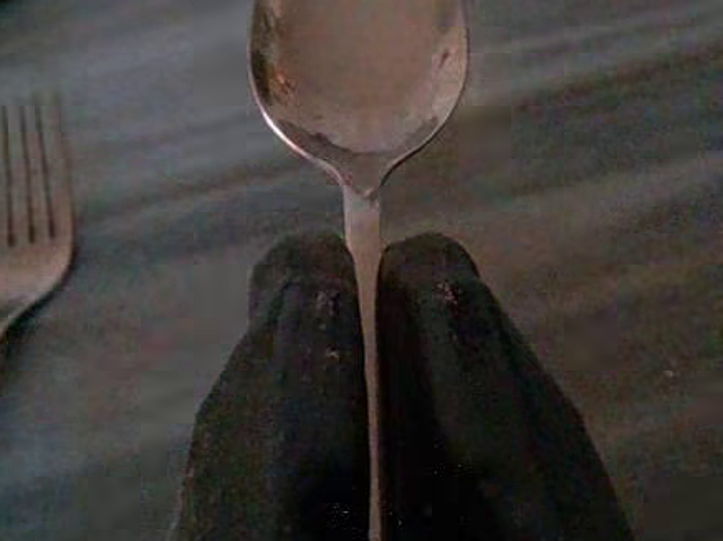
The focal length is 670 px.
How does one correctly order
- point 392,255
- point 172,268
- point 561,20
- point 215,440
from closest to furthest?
point 215,440, point 392,255, point 172,268, point 561,20

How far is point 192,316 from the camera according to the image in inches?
5.23

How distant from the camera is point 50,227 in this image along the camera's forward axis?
0.526ft

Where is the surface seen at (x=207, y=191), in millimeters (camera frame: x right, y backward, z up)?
(-38, -161, 20)

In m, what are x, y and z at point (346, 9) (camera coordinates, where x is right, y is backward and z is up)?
(-0.003, -0.116, 0.047)

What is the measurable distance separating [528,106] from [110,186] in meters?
0.108

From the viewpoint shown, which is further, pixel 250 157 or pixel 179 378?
pixel 250 157

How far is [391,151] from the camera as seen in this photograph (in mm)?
116

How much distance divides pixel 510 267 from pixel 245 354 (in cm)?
7.3

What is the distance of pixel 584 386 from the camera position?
0.111 meters

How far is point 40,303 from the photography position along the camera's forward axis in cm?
14.2

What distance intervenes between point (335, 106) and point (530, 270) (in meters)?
0.048

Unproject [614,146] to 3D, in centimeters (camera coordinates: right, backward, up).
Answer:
(5.5, -15.1, 2.8)

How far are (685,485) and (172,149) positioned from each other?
0.138 m

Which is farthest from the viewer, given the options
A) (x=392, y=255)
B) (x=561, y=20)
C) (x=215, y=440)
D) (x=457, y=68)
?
(x=561, y=20)

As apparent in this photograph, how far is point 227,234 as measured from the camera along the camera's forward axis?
14.9 cm

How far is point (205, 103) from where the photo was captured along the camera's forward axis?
190 millimetres

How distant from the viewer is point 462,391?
0.220 feet

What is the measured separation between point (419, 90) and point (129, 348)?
74 millimetres

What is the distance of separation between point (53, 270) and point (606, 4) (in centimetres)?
16.7

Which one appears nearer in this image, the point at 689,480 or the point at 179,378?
the point at 689,480

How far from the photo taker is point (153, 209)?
0.522ft

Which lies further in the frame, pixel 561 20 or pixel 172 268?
pixel 561 20
